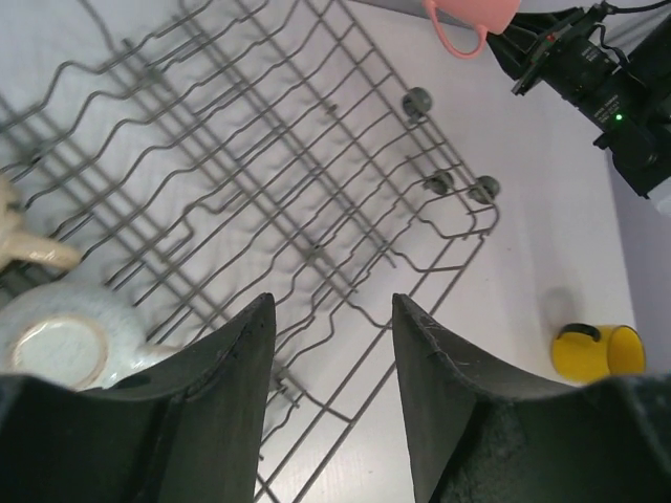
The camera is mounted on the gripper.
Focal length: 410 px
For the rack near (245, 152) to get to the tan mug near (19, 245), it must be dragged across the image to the left.
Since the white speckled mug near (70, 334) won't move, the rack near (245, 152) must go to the left in the image to meet it.
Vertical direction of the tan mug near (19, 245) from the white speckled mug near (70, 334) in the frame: up
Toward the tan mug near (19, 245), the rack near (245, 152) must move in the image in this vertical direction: down.
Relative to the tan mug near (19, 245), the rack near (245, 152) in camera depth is farther.
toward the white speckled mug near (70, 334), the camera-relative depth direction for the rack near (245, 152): closer
